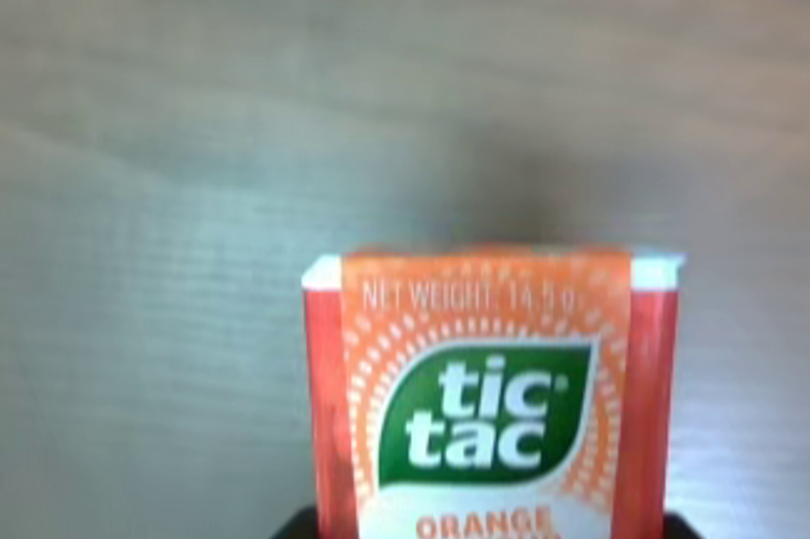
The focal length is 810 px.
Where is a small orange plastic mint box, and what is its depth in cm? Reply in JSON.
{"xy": [487, 350], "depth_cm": 7.9}
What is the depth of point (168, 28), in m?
0.16
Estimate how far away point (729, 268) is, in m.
0.16
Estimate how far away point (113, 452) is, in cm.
16.3
